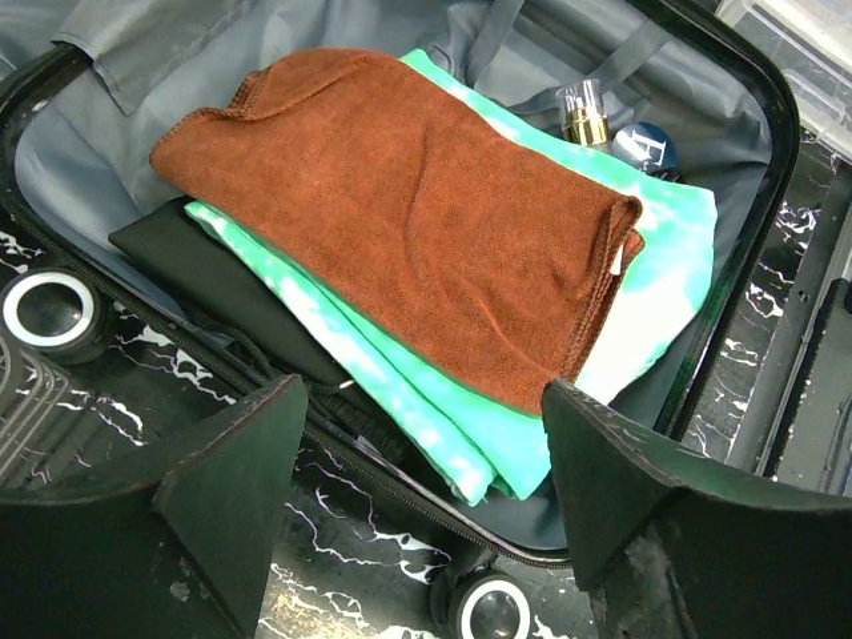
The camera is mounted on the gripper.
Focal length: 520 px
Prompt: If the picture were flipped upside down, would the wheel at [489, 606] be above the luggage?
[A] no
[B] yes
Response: B

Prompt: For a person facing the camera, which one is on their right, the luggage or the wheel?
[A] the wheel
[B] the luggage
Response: B

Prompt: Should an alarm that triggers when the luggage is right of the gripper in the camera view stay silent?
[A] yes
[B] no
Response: A

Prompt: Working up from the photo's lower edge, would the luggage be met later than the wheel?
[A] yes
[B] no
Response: A

